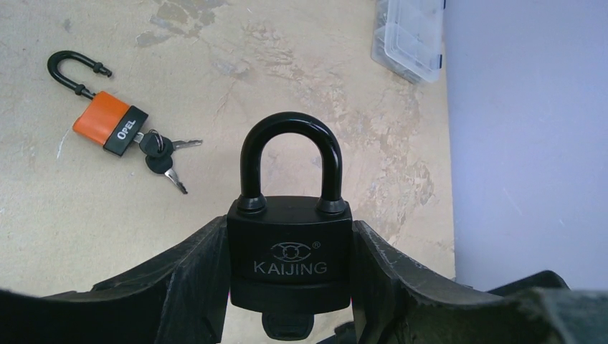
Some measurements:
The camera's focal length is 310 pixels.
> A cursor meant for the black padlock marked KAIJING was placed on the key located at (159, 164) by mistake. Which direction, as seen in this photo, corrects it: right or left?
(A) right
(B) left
A
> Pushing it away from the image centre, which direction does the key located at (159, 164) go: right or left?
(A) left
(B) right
A
